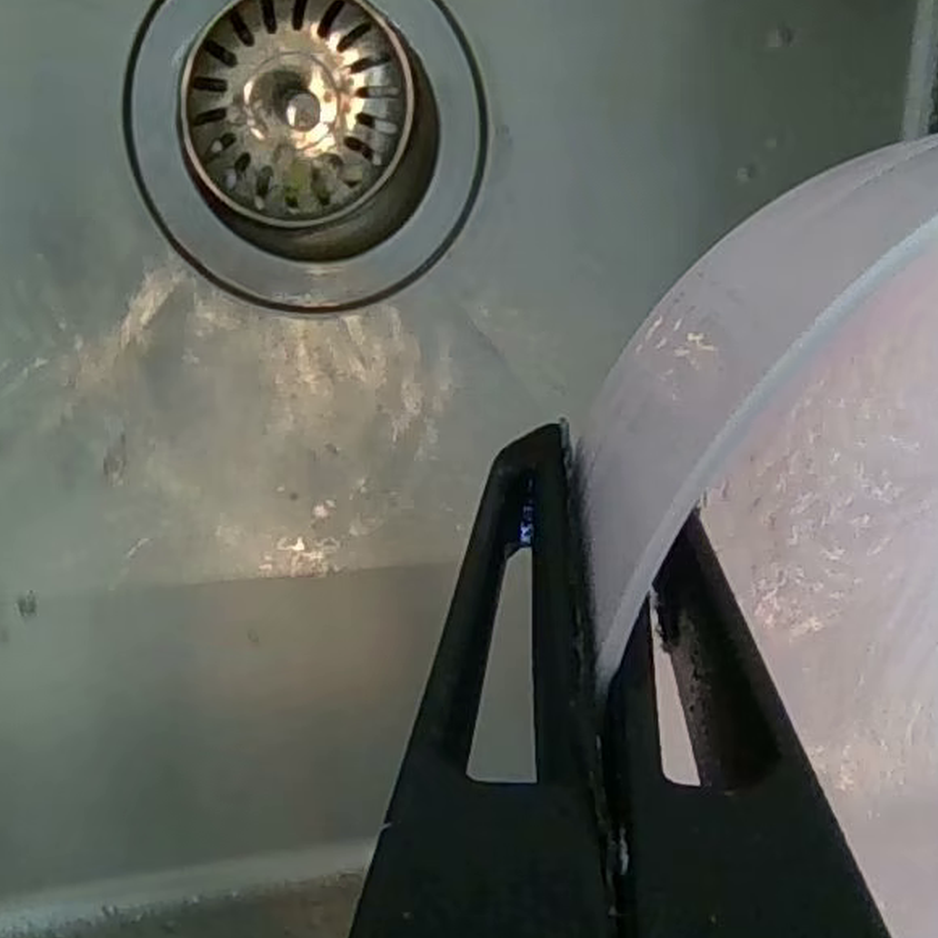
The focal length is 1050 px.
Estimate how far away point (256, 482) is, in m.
0.358
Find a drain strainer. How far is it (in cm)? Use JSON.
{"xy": [304, 117], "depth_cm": 32.9}
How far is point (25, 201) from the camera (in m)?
0.310
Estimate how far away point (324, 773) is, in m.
0.395
